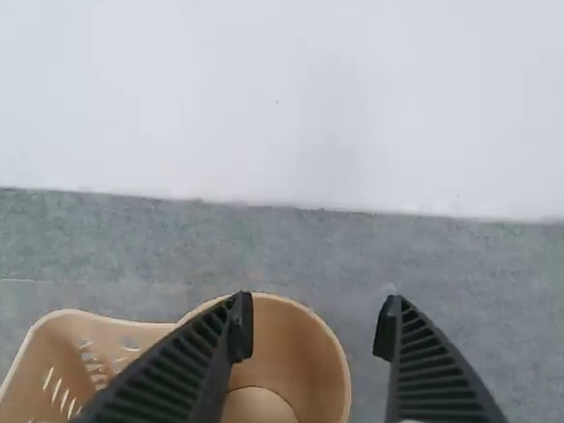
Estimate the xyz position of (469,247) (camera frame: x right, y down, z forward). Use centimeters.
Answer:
(22.3, 4.3, 51.5)

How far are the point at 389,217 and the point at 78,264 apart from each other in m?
0.346

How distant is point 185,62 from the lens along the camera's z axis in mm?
385

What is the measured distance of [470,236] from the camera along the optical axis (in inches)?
20.78

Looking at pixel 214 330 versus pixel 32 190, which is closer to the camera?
pixel 214 330

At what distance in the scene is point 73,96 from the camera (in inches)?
15.93

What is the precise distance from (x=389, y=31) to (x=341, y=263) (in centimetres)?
23.2

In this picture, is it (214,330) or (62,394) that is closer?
(214,330)

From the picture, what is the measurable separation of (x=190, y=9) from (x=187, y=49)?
3.4 centimetres

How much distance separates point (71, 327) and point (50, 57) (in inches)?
10.22

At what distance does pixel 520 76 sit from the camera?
411 mm

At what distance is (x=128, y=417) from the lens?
79mm

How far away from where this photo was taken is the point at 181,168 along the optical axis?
47.2 cm

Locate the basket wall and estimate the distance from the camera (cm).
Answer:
(57,365), 22.8 cm

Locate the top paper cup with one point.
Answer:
(298, 375)

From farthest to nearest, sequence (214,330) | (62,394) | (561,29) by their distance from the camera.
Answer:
(561,29)
(62,394)
(214,330)

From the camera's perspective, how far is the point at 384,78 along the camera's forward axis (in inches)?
15.97

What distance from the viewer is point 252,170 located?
0.479 m

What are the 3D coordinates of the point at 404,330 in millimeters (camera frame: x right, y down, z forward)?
(30, 29, 107)
